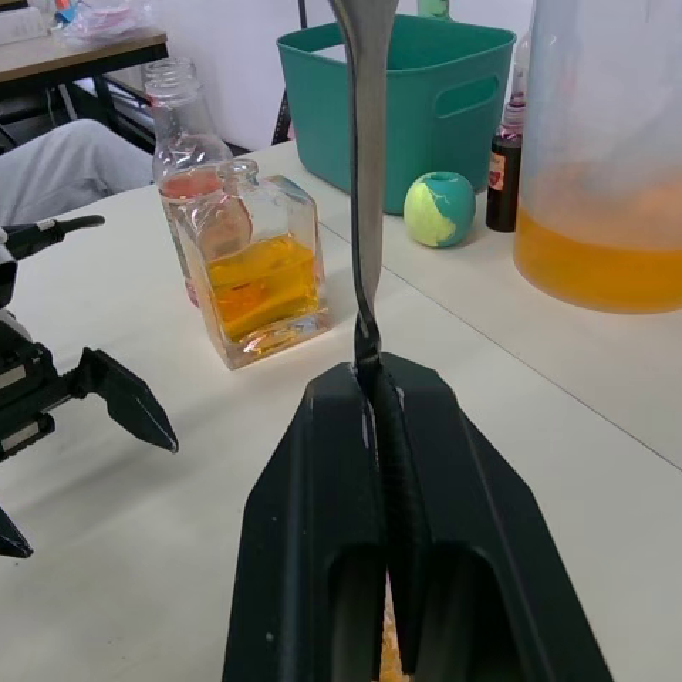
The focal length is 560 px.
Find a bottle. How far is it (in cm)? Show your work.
Location: (249, 233)
Edges: (230, 162), (283, 348)
Size in the image = √((283 − 230)² + (348 − 162)²) = 193 px
Actual size ≈ 13.8 cm
Depth = focal length × actual size / size in the image = 560 × 13.8 / 193 = 40.0 cm
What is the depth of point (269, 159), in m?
0.730
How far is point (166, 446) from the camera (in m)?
0.260
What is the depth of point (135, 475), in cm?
34.4
